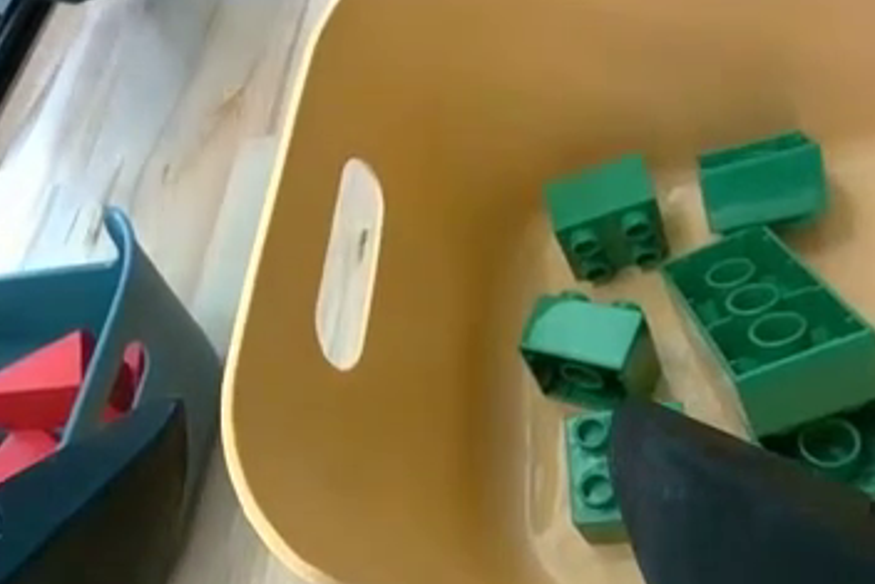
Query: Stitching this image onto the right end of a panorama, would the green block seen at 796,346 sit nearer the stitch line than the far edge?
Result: No
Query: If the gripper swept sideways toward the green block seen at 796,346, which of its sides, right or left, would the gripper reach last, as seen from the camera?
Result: Right
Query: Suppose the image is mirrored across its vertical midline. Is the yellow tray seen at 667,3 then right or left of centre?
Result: Left
